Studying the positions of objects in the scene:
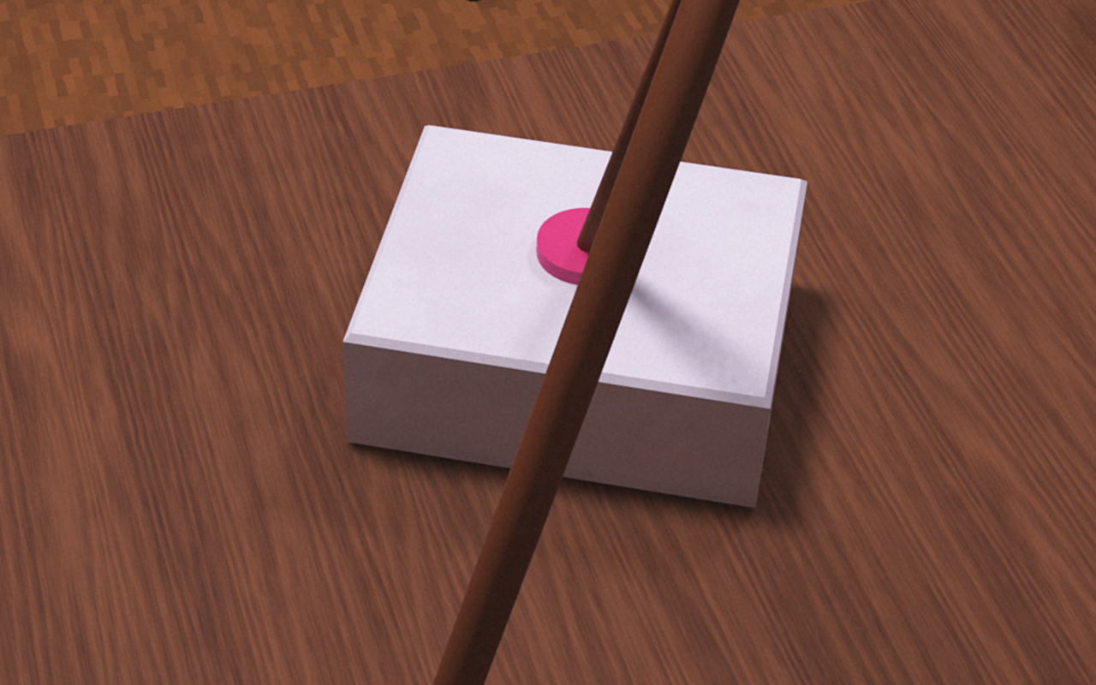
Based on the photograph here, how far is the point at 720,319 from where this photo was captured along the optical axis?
0.633 meters

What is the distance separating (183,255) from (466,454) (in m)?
0.131

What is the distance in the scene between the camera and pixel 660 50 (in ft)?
1.781

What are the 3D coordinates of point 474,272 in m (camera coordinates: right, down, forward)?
(-0.022, -0.021, 0.645)

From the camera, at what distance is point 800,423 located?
0.667m

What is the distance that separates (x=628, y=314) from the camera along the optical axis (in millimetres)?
634

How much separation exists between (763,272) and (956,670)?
13.0cm

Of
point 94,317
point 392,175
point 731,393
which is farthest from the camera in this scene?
point 392,175

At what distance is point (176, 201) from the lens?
733 millimetres

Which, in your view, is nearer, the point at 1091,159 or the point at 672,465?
the point at 672,465

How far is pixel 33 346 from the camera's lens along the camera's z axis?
0.680m

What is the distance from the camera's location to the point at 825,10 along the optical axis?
0.829m

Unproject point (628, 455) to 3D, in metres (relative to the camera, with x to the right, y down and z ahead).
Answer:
(0.023, 0.033, 0.633)

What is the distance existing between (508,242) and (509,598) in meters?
0.323

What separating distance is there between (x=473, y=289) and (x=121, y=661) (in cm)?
14.6

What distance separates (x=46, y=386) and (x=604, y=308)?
1.263 feet

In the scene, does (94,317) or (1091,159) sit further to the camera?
(1091,159)

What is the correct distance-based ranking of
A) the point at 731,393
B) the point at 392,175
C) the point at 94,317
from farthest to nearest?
the point at 392,175, the point at 94,317, the point at 731,393

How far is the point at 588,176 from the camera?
67.9 cm

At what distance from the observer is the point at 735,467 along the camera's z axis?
0.628 m

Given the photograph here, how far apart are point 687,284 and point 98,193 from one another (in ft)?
0.704

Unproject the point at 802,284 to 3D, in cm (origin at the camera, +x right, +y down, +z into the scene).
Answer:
(8.3, -1.9, 71.4)
